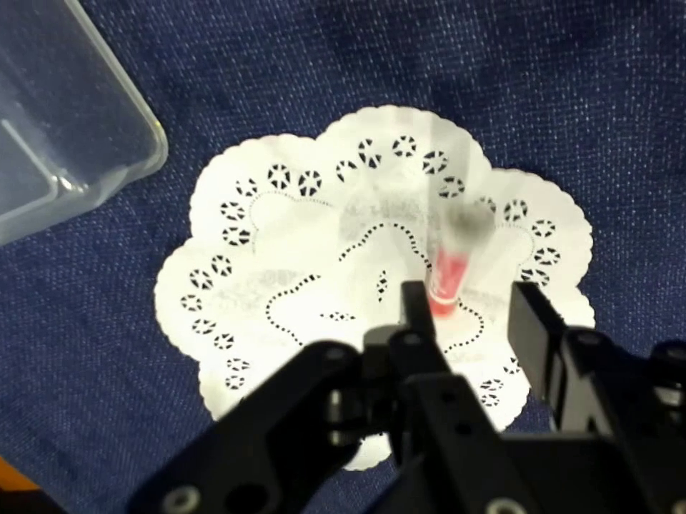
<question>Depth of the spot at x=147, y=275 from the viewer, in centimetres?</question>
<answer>31.3 cm</answer>
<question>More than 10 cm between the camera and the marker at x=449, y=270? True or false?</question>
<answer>True</answer>
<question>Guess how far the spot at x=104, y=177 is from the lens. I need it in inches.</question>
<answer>8.9 in</answer>
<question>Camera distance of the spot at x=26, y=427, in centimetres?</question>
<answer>40.4 cm</answer>
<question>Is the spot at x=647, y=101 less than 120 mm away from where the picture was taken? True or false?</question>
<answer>False</answer>
